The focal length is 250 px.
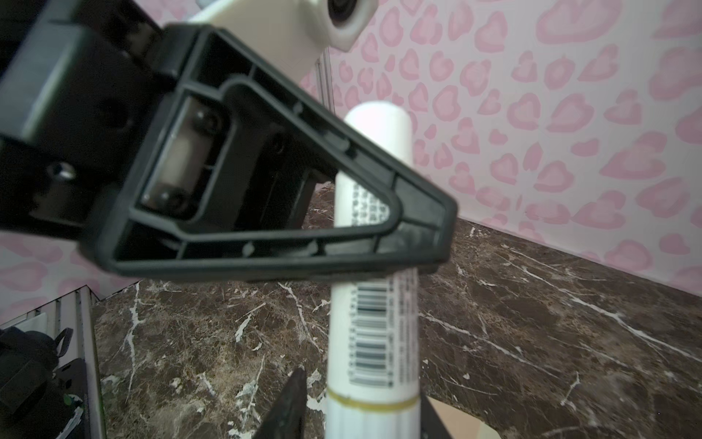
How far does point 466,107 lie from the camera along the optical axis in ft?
1.810

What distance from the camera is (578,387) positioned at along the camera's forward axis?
30.3 centimetres

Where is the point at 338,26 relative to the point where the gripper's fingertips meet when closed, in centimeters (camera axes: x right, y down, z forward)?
(-0.4, -13.5, 2.0)

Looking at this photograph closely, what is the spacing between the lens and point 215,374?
356 millimetres

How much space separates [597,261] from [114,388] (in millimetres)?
855

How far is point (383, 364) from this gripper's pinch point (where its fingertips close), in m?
0.042

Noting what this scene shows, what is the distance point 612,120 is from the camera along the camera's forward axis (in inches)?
16.02

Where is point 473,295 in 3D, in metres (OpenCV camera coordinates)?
(0.216, 0.122, 0.429)

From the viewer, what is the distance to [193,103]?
0.062 m

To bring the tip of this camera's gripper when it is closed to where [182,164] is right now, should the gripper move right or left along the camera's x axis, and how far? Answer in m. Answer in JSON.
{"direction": "left", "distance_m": 0.041}

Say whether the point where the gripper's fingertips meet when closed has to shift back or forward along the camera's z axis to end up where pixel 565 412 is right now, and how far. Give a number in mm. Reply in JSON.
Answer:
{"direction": "forward", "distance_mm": 190}

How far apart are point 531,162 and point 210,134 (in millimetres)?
611

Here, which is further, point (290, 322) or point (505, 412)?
point (290, 322)

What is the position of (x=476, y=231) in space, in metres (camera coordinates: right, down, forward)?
(0.296, 0.024, 0.574)

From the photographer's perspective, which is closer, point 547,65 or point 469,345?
point 469,345

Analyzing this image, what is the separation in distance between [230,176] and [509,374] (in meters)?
0.405

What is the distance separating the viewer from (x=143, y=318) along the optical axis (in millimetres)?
452

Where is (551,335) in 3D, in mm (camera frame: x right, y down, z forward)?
(296, 157, 359)

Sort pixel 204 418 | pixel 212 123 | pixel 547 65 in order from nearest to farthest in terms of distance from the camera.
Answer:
pixel 212 123, pixel 204 418, pixel 547 65

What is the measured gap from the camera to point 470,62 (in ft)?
1.694

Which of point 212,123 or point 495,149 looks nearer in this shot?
point 212,123

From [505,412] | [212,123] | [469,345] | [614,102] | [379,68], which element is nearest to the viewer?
[212,123]

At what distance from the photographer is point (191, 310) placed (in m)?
0.457

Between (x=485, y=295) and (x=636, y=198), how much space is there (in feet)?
0.985

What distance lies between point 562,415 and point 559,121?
44.0cm

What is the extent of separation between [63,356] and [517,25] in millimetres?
940

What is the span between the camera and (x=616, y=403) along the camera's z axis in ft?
0.940
